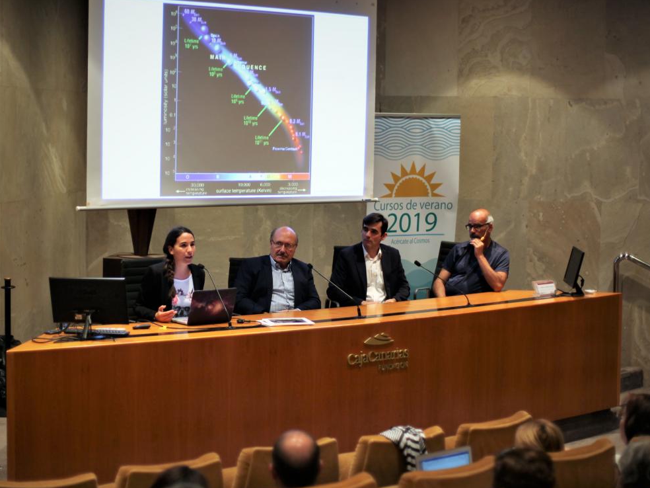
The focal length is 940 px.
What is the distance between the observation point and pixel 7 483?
263 cm

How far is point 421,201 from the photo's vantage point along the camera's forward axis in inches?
303

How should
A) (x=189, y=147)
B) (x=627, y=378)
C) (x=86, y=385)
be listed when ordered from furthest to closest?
(x=627, y=378), (x=189, y=147), (x=86, y=385)

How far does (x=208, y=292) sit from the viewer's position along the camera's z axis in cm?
464

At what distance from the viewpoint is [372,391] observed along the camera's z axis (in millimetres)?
4857

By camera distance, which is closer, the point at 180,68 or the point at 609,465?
the point at 609,465

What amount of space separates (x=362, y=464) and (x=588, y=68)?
233 inches

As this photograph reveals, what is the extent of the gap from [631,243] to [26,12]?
17.5 ft

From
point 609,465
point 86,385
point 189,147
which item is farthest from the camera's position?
point 189,147

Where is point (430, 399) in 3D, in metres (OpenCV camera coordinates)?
(0.57, 0.84, 5.07)

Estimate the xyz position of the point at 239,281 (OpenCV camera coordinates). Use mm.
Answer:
(-516, 225, 5648)

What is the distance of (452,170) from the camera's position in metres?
7.80

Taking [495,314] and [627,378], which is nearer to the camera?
[495,314]

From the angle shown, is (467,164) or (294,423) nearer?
(294,423)

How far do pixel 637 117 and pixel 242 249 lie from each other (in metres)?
3.60

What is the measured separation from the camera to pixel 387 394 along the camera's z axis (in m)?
4.91

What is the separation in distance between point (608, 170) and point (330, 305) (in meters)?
3.35

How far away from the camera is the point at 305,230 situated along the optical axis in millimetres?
8194

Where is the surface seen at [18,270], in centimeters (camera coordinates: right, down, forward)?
(-221, 19, 672)

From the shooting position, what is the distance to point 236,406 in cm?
446

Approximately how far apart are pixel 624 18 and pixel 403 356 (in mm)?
4635

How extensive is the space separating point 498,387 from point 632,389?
302cm

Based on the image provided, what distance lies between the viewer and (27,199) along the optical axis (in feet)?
22.3
